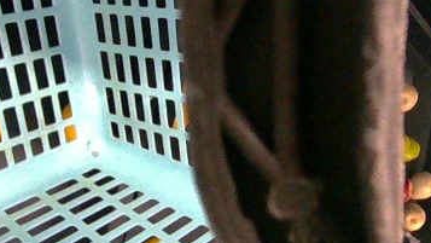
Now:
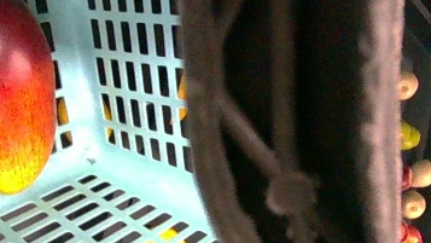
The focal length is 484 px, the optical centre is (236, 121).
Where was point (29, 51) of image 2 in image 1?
moved
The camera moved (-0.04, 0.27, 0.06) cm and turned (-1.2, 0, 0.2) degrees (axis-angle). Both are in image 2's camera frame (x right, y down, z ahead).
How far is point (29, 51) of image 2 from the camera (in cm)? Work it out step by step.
Match in image 1: it moved, so can't triangulate
Depth ≈ 26.3 cm
